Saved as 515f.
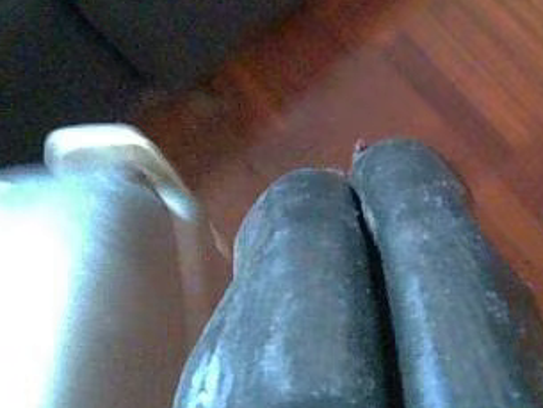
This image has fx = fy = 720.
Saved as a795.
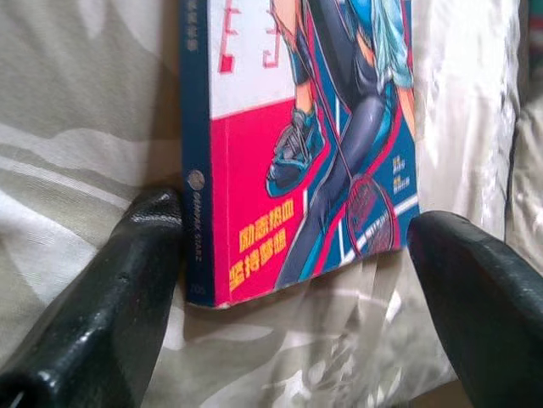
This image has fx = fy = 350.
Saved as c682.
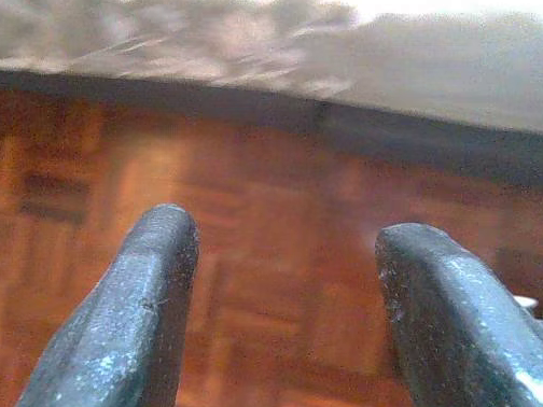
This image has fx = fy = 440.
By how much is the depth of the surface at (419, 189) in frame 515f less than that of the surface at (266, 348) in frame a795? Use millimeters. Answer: 54 mm
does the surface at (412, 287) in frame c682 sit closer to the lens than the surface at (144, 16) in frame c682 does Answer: Yes
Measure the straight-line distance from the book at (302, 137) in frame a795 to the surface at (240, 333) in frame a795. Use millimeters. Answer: 69 mm
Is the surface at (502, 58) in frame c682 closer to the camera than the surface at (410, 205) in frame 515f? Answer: No
